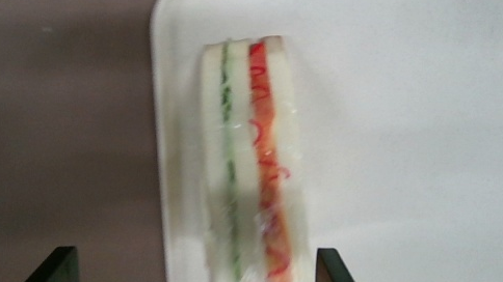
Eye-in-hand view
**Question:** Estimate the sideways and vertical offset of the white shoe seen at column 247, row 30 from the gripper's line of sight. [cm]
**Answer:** Can't see any white shoe

**Question:** At which pixel can you see a sandwich, and how far away, in cm?
**Answer:** column 250, row 171, 18.9cm

